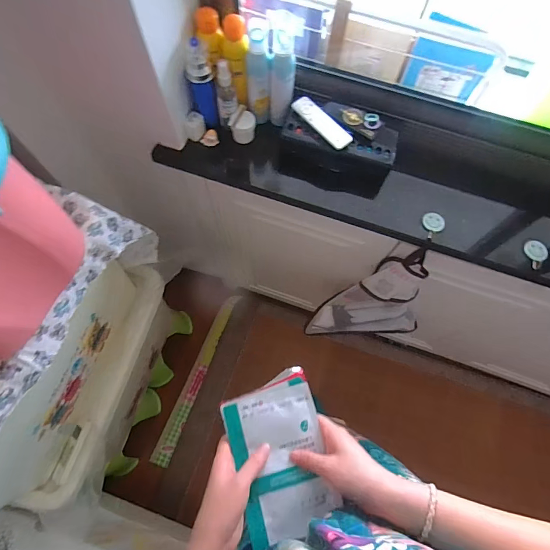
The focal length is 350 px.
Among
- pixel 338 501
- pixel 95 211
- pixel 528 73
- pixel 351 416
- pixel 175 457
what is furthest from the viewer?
pixel 528 73

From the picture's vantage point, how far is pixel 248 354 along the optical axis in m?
1.46

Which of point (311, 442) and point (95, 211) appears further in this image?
point (95, 211)

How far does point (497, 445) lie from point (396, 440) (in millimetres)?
352

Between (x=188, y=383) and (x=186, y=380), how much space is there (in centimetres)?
2.7

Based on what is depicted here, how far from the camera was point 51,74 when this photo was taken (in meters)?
0.70

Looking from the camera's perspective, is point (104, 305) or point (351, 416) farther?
point (351, 416)

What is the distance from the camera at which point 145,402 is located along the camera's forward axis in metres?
1.34

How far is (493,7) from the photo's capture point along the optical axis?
5.879 ft

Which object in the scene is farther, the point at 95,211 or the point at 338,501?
the point at 95,211

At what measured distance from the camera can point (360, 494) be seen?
38.3 cm

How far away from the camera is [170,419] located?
136.8 cm

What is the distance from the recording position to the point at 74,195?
1.937 ft

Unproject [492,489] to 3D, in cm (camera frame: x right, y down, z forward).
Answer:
(78.2, 77.0, 127.1)

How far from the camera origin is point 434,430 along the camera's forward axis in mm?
1361

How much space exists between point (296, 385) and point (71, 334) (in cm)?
42.3

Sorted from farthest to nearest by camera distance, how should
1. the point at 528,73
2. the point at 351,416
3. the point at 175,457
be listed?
the point at 528,73
the point at 351,416
the point at 175,457

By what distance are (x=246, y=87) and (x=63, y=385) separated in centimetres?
66.5

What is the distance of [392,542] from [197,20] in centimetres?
76.4

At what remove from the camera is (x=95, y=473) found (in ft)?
2.59

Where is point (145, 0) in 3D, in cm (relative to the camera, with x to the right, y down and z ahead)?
(-17.9, -37.8, 48.7)

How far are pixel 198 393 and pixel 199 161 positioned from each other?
0.97 metres

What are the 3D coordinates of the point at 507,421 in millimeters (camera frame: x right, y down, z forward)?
(874, 551, 1330)
